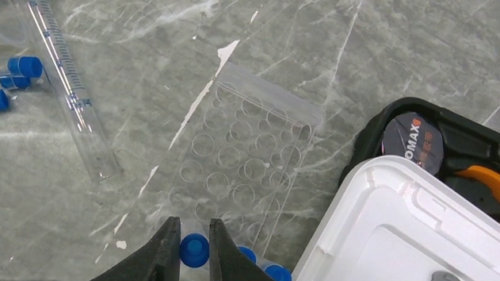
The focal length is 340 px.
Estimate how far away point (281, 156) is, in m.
0.27
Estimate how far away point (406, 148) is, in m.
0.25
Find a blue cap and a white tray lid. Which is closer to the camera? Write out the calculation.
Blue cap: at (193, 248), depth ≈ 13.8 cm
White tray lid: at (403, 232), depth ≈ 23.2 cm
Depths: 13.8 < 23.2
Answer: blue cap
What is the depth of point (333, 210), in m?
0.22
